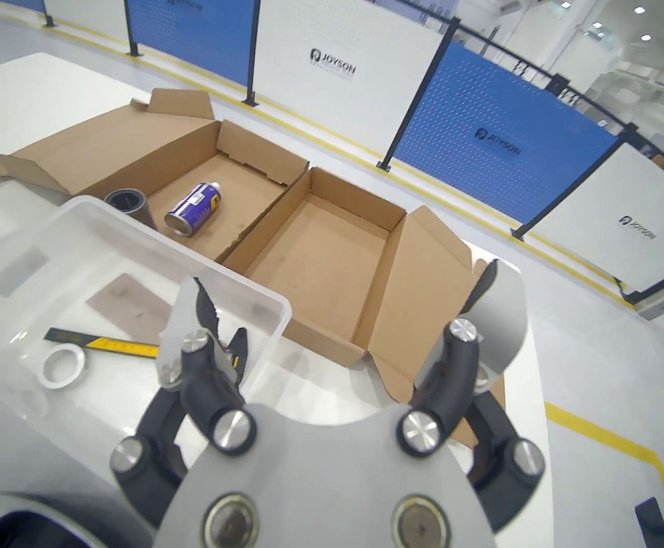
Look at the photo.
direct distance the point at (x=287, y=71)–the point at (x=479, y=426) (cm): 279.2
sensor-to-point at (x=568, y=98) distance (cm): 165.7
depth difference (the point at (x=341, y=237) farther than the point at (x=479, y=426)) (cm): 41.8
